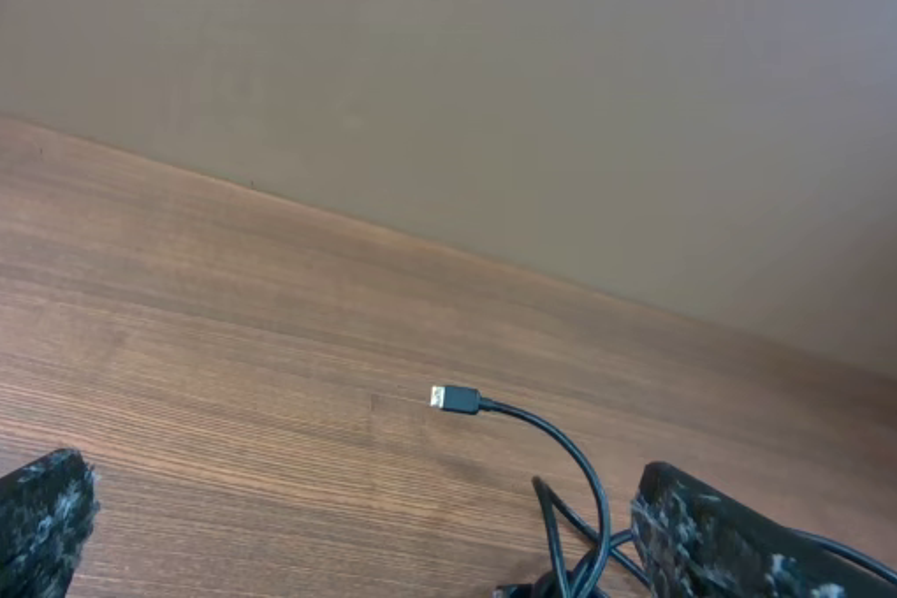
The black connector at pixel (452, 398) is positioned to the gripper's right.
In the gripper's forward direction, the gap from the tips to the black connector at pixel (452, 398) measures 209 mm.
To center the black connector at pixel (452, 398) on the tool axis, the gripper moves 50 mm to the right and 143 mm down.
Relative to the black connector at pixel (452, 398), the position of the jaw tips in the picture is lower.
